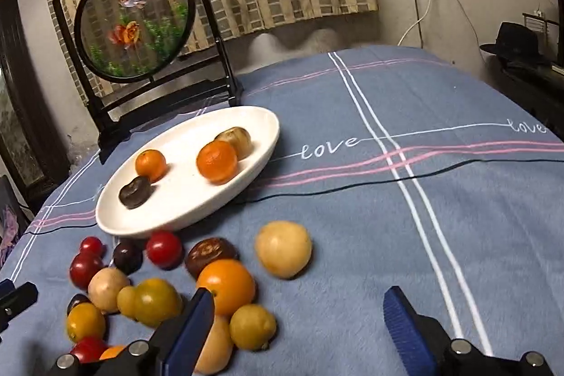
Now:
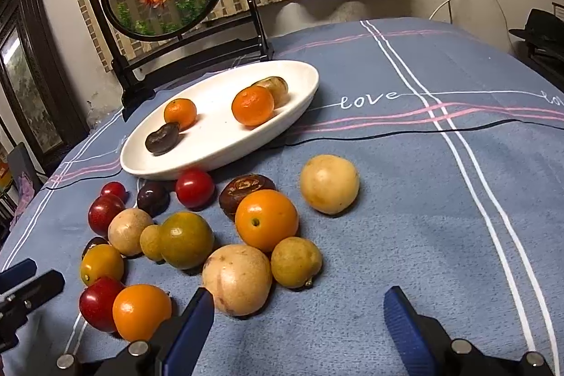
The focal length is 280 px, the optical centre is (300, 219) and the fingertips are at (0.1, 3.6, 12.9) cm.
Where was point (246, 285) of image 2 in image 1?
[210, 349]
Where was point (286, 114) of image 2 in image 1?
[247, 171]
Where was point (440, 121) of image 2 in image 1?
[398, 168]
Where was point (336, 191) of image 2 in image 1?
[288, 258]
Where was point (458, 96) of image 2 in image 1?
[419, 137]
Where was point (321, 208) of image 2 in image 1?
[275, 273]
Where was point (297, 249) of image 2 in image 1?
[252, 318]
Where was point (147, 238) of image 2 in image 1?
[123, 301]
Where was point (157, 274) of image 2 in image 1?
[135, 332]
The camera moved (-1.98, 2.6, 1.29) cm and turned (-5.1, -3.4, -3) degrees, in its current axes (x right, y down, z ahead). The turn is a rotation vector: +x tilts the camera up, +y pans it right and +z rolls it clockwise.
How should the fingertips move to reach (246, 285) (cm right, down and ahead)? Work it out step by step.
Match in image 1: (210, 349)
Lens distortion: too large to triangulate
Depth ≈ 13.6 cm
Right of the camera = (x − centre x) × depth / focal length = (246 − 300) × 13.6 / 280 = -2.6 cm
Down from the camera = (y − centre y) × depth / focal length = (285 − 219) × 13.6 / 280 = 3.2 cm
From the fingertips = (right, down, depth) − fingertips = (-2.6, 3.2, 13.6) − (0.1, 3.6, 12.9) = (-2.7, -0.4, 0.7) cm
Is that point where the fingertips would close? maybe
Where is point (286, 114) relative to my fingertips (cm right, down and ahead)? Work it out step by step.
Match in image 1: (247, 171)
Lens distortion: too large to triangulate
Depth ≈ 22.7 cm
Right of the camera ≈ -1.2 cm
Down from the camera ≈ -8.9 cm
From the fingertips = (right, down, depth) − fingertips = (-1.2, -8.9, 22.7) − (0.1, 3.6, 12.9) = (-1.3, -12.5, 9.8) cm
Is that point where the fingertips would close? no
